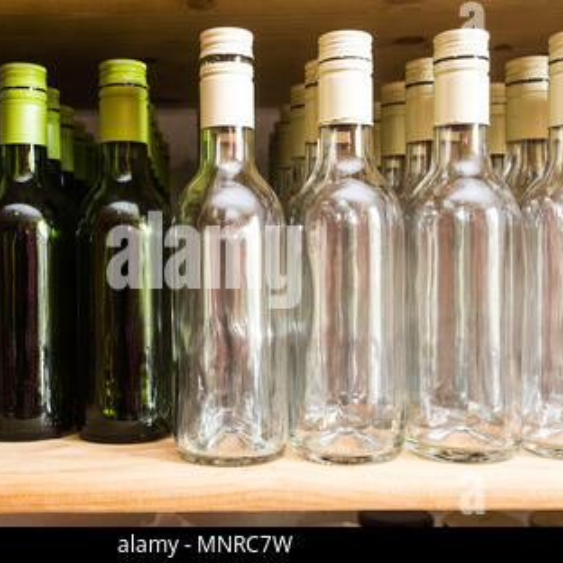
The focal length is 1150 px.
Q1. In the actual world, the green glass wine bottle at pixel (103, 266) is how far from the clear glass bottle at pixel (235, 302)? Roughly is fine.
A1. 9 centimeters.

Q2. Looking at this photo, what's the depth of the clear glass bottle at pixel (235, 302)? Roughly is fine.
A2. 65 centimeters.

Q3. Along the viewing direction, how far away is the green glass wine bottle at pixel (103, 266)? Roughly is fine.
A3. 68 centimeters.

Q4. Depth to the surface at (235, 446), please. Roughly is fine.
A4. 64 centimeters.

